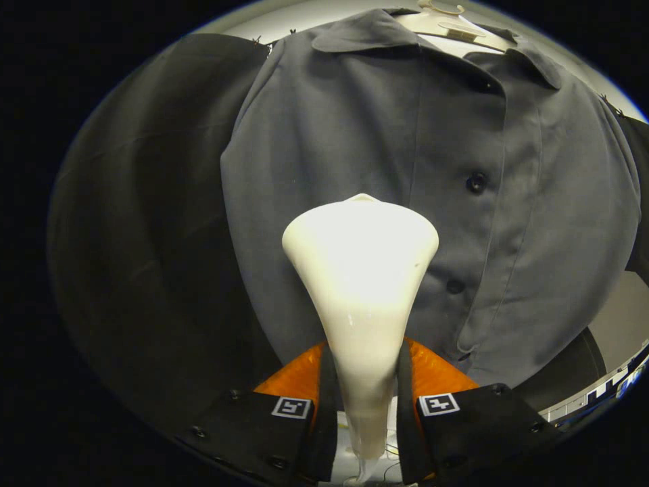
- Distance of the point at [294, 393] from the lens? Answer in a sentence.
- The camera sees the point at [294, 393] at a depth of 0.075 m.
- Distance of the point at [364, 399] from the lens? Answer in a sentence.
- The camera sees the point at [364, 399] at a depth of 0.097 m.
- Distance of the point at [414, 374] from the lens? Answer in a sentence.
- The camera sees the point at [414, 374] at a depth of 0.082 m.
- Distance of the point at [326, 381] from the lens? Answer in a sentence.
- The camera sees the point at [326, 381] at a depth of 0.085 m.
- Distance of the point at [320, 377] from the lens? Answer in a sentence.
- The camera sees the point at [320, 377] at a depth of 0.089 m.
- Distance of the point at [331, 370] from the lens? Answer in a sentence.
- The camera sees the point at [331, 370] at a depth of 0.096 m.
